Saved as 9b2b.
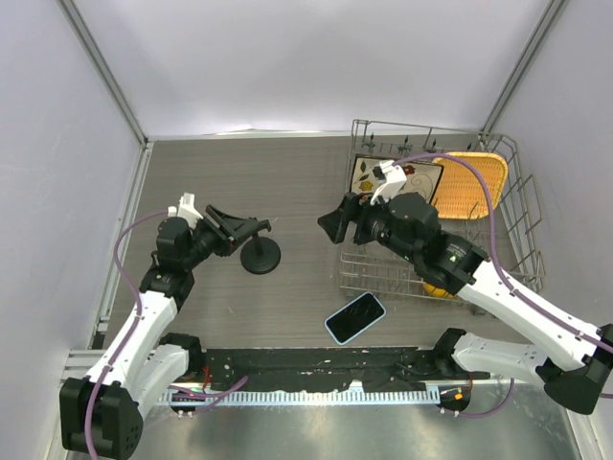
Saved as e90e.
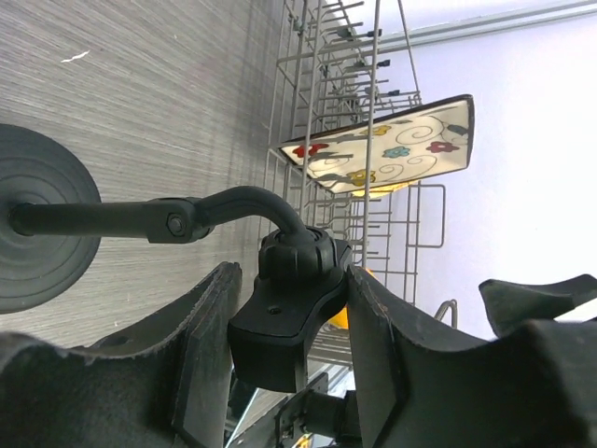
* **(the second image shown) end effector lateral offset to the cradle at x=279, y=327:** left 0.3 cm
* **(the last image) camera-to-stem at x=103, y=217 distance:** 17.2 cm
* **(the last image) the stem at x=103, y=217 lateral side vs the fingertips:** left
